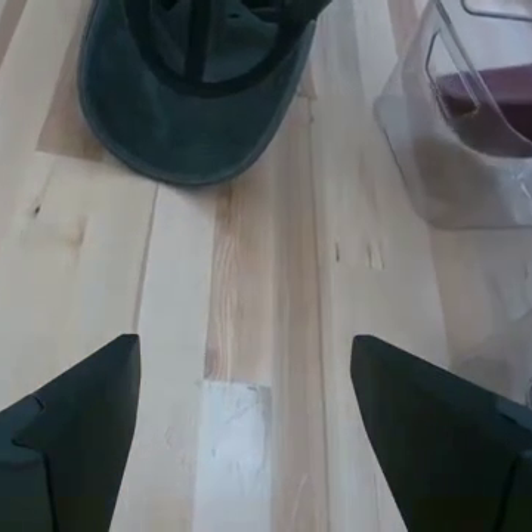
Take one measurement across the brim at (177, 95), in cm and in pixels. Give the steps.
Physical size ≈ 14.0 cm
Opposite edges: (79, 84), (286, 109)
Size in the image = sqrt((286 - 79)^2 + (109 - 84)^2) = 209 px
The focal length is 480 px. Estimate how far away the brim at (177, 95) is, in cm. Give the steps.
Distance = focal length * physical size / size in the image = 480 * 14.0 / 209 = 32.2 cm
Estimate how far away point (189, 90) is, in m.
0.371
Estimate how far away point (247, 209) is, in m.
0.356
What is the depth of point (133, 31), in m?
0.350
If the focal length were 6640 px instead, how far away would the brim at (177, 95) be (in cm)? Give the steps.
Distance = focal length * physical size / size in the image = 6640 * 14.0 / 209 = 444.8 cm
